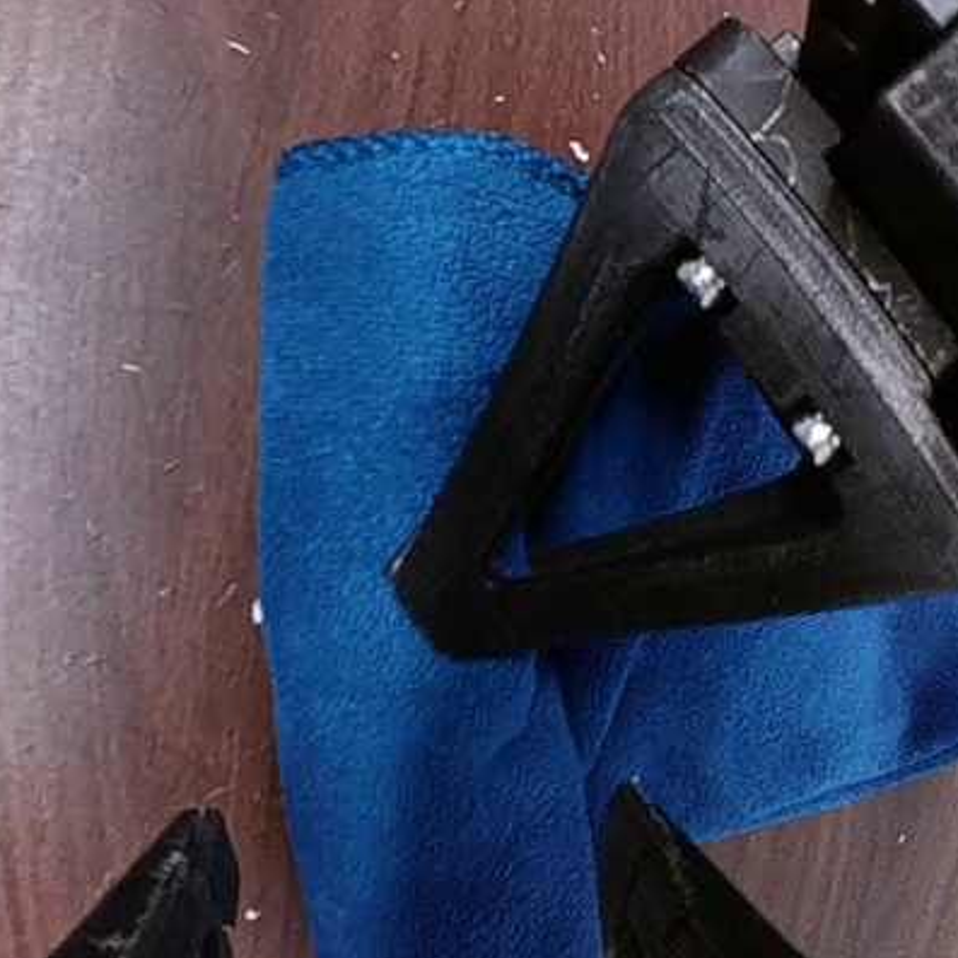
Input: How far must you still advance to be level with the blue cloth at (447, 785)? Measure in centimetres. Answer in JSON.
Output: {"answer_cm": 1.6}
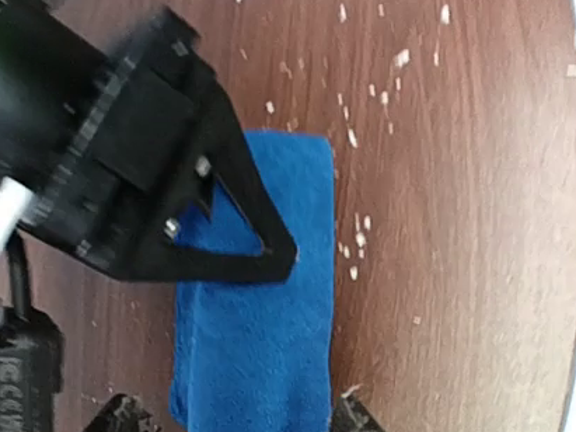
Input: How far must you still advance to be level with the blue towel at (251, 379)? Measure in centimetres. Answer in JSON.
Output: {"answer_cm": 5.8}
